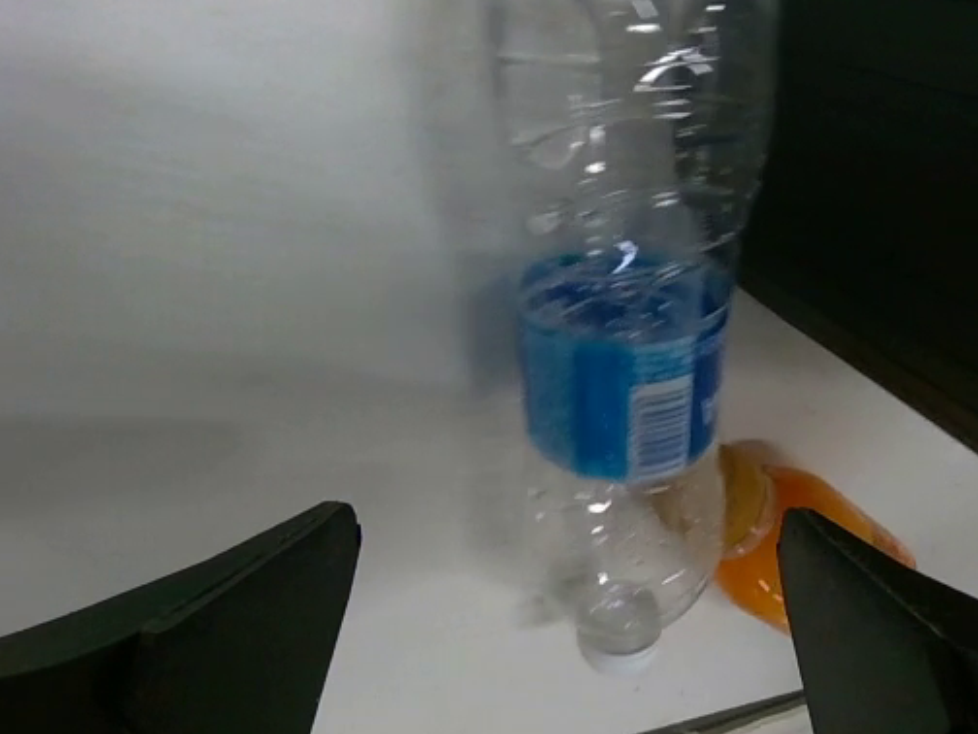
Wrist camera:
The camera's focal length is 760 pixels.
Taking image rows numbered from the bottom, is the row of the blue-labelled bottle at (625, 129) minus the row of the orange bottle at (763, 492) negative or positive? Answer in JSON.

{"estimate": "positive"}

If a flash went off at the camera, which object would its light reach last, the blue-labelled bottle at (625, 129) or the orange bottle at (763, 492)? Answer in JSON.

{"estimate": "the orange bottle"}

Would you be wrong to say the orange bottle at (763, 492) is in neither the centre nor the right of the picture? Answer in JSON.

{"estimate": "yes"}

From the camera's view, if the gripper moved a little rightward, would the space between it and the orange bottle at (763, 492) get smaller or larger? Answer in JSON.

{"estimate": "smaller"}

